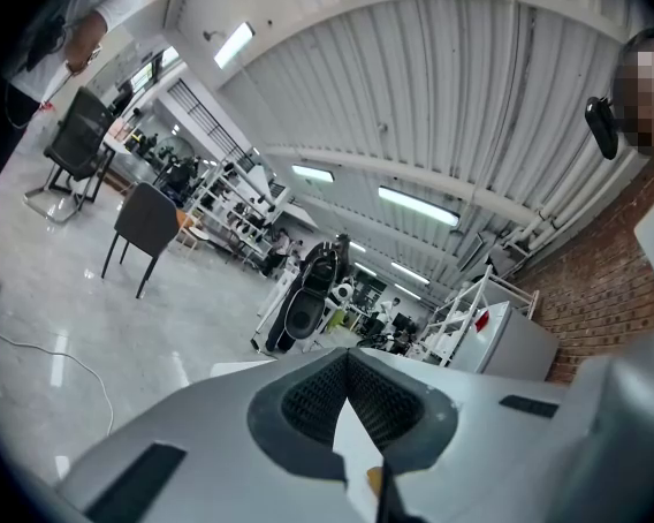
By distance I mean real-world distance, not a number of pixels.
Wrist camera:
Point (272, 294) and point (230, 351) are 116 centimeters apart.
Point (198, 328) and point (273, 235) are 389 centimeters apart.
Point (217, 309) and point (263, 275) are 310 centimeters apart.
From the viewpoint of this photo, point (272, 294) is 255 centimeters away.
